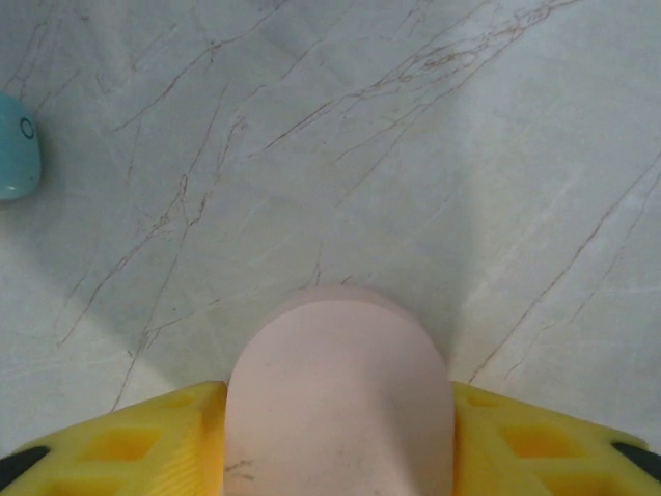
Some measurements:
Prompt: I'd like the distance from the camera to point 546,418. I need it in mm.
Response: about 68 millimeters

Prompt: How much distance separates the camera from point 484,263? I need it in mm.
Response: about 92 millimeters

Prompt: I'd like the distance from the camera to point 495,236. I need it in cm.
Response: about 9.1 centimeters

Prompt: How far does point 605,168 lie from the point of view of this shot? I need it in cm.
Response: about 9.0 centimeters

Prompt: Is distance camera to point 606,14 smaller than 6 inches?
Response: yep

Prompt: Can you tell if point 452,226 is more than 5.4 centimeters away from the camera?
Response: yep

